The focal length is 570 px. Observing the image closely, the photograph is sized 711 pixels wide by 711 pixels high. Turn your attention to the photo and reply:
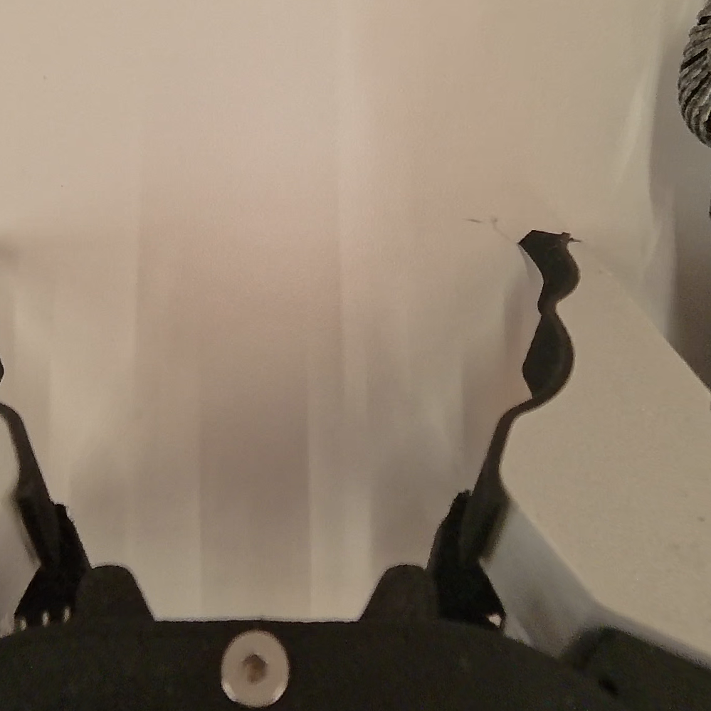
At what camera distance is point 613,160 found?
154 millimetres

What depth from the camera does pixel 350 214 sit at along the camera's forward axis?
0.472 feet

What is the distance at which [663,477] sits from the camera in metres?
0.081

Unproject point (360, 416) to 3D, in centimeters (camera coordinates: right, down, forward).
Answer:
(0.0, 1.3, 14.3)

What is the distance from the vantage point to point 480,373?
148 mm

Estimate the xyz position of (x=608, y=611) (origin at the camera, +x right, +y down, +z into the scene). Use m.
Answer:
(0.024, 0.024, 0.067)

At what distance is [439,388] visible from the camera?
5.76 inches

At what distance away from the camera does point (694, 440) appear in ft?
0.284

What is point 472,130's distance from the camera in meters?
0.149

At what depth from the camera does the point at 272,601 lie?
0.139 meters

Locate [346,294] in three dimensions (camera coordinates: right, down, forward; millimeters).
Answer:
(-3, -17, 143)

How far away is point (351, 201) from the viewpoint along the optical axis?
0.144m
